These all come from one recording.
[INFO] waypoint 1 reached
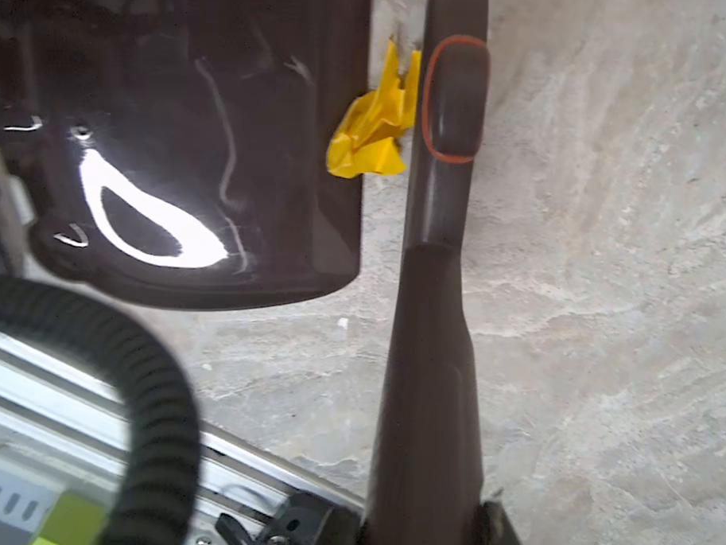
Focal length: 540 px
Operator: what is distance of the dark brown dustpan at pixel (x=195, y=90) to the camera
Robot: 227 mm
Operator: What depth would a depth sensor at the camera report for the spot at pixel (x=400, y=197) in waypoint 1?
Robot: 271 mm
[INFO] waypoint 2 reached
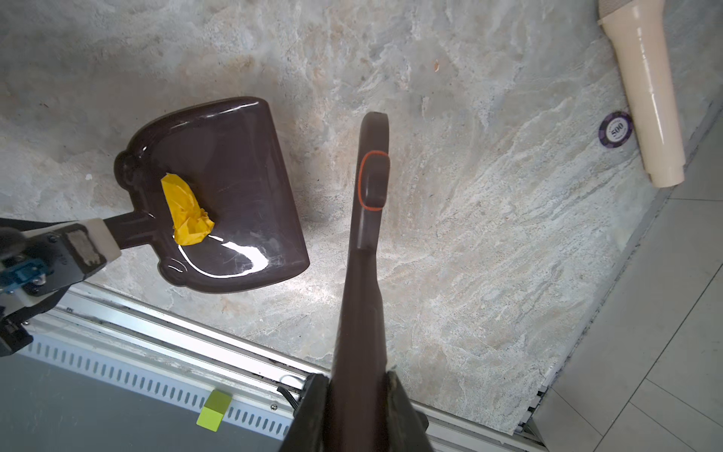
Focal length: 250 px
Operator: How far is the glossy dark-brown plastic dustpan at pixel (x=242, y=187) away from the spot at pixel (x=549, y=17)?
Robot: 390 mm
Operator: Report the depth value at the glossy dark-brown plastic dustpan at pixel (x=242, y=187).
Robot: 243 mm
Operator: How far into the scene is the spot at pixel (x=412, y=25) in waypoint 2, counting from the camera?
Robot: 293 mm
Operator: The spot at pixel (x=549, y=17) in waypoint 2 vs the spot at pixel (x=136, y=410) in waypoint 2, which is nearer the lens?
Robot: the spot at pixel (x=549, y=17) in waypoint 2
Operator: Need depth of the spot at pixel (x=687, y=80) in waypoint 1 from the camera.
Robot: 243 mm
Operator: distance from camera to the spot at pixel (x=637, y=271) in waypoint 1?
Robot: 291 mm
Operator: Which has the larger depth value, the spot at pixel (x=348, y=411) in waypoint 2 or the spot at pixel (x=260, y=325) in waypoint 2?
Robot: the spot at pixel (x=260, y=325) in waypoint 2
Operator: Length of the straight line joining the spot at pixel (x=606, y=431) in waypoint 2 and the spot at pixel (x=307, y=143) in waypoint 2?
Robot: 557 mm
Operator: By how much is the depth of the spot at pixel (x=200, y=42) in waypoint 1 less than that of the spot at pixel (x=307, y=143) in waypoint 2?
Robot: 96 mm
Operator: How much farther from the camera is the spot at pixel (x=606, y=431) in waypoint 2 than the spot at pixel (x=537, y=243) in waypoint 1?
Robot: 76 mm
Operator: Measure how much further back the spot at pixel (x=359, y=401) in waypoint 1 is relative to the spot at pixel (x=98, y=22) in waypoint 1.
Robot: 122 mm
